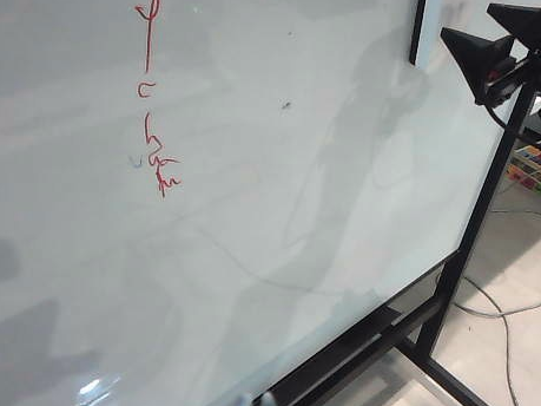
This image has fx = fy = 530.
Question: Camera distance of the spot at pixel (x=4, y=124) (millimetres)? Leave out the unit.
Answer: 337

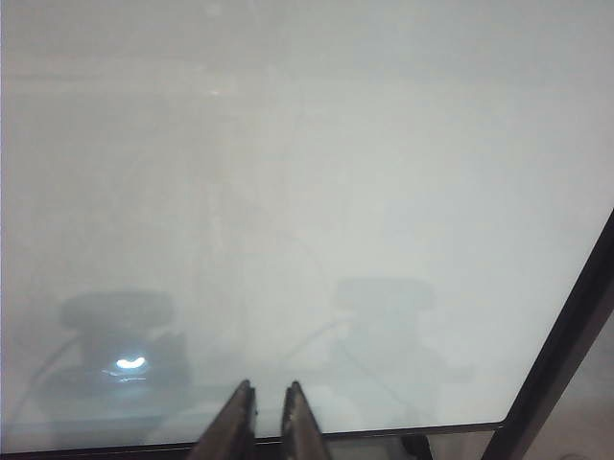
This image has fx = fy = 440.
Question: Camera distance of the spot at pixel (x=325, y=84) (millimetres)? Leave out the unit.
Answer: 287

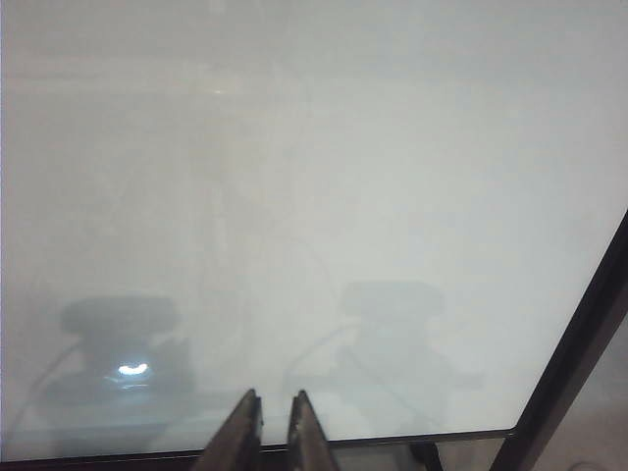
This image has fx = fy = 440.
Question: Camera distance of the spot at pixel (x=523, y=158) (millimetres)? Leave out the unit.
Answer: 339

